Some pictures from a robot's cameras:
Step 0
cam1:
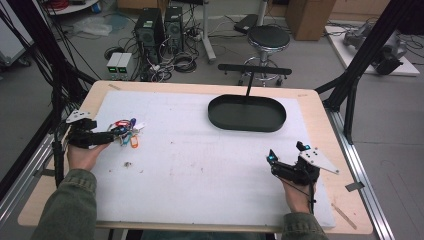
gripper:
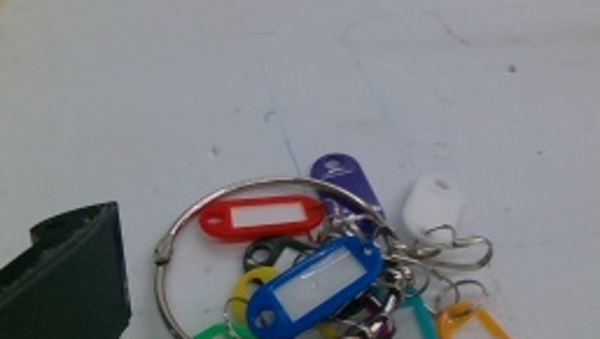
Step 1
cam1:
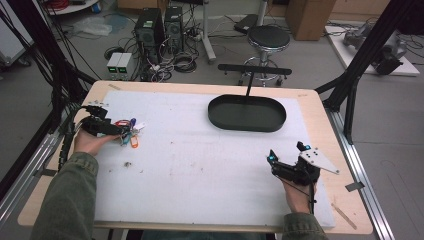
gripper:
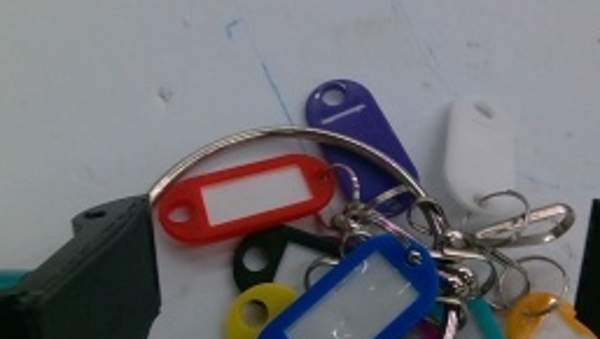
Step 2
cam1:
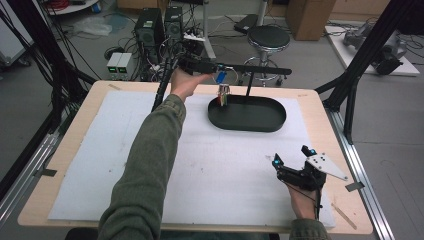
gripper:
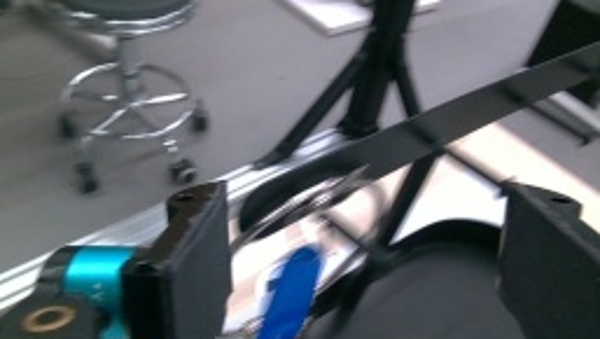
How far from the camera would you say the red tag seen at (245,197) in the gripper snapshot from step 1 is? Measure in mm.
~139 mm
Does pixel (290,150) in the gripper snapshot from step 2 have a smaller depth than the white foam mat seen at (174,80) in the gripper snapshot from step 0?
no
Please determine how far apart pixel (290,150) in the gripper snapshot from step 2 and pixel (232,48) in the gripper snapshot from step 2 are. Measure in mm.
~602 mm
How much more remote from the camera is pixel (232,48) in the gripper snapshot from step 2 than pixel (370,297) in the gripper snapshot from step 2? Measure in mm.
~1456 mm
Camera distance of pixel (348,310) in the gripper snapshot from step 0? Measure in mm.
~160 mm
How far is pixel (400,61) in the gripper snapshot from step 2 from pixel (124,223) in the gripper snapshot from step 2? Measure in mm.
~808 mm
